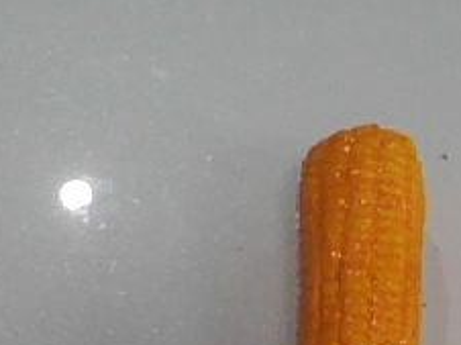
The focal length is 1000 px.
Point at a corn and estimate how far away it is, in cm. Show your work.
Pixel: (364, 180)
Edges: (301, 323), (419, 325)
Span in the image = √((419 − 301)² + (325 − 323)²) = 118 px
True span ≈ 3.7 cm
Distance from the camera = focal length × true span ÷ span in the image = 1000 × 3.7 ÷ 118 = 31.4 cm
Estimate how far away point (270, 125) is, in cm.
39.2
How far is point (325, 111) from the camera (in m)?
0.395
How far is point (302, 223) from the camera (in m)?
0.336
